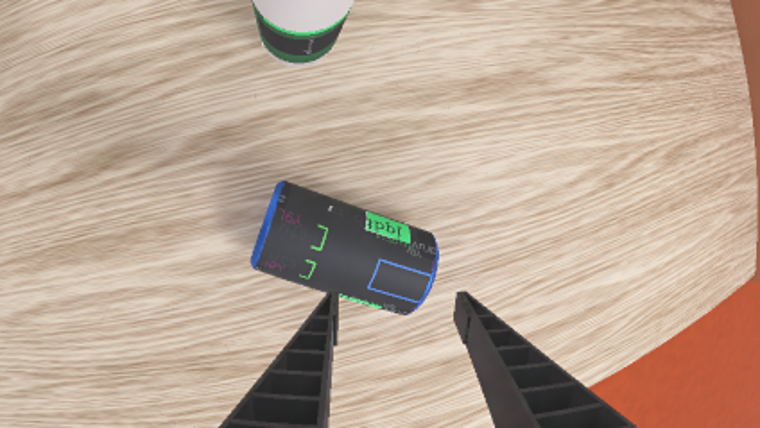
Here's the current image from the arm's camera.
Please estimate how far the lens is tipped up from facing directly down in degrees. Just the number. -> 15
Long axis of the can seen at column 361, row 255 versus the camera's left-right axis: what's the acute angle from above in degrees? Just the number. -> 21
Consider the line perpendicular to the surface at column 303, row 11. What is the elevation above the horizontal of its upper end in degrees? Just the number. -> 28
